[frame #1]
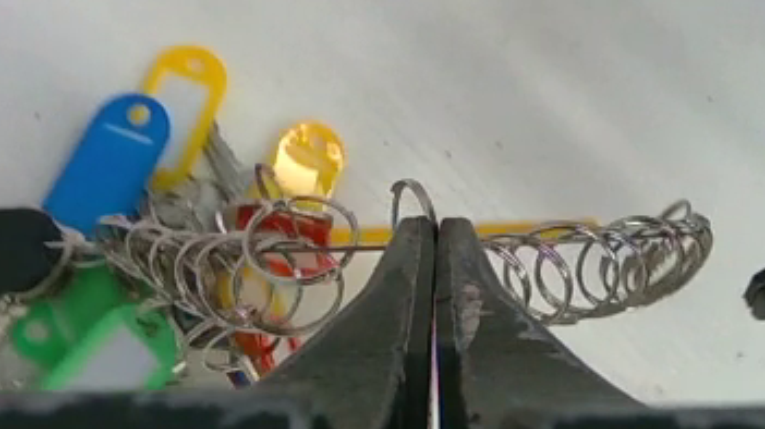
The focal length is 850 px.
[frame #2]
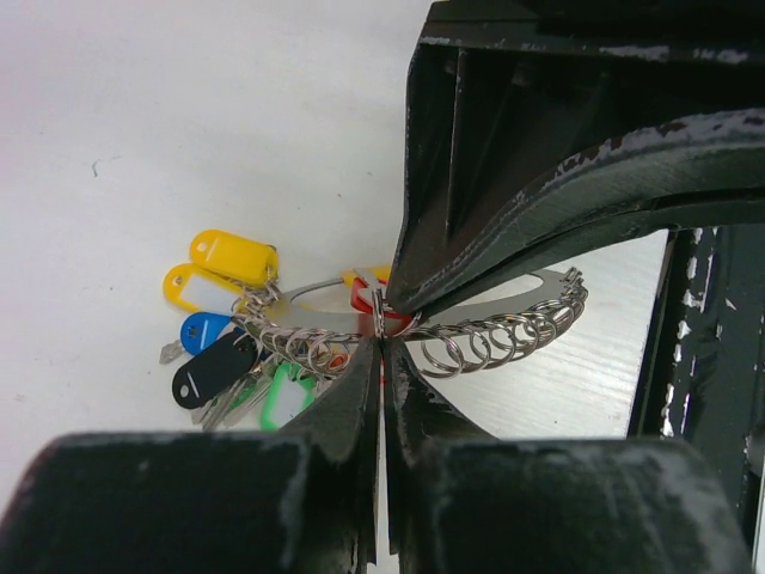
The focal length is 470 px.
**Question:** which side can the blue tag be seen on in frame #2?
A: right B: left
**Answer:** B

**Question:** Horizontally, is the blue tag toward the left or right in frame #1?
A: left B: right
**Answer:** A

